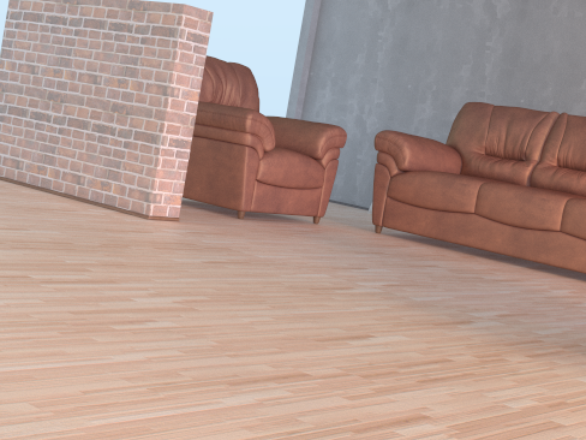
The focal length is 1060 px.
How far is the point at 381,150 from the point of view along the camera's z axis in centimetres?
669

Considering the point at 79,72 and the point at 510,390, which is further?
the point at 79,72

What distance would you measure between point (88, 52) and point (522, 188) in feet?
8.35

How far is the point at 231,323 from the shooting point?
291 centimetres

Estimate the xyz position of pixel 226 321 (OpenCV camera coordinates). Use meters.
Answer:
(-0.18, 0.28, 2.94)

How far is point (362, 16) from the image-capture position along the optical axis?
9010 mm

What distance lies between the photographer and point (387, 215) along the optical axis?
6638 millimetres

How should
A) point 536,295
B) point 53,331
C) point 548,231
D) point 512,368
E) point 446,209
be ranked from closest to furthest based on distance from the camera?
1. point 53,331
2. point 512,368
3. point 536,295
4. point 548,231
5. point 446,209

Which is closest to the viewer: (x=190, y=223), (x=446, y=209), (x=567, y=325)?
(x=567, y=325)

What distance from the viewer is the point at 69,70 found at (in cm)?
567

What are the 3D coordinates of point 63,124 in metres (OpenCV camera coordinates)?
(-1.21, -0.51, 5.68)

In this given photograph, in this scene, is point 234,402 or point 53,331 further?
point 53,331

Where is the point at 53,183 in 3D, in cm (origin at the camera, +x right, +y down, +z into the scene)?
(-126, -20, 570)

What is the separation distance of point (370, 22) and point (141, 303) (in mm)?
6340

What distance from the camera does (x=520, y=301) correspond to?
14.7 feet

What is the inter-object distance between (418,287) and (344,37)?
16.8ft

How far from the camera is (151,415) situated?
76.2 inches

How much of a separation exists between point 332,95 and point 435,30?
1.14 metres

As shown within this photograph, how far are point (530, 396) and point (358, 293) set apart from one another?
1328mm

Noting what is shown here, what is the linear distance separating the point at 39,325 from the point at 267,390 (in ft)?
1.99

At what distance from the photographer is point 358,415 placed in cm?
217

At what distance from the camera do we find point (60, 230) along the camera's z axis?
4.28 metres
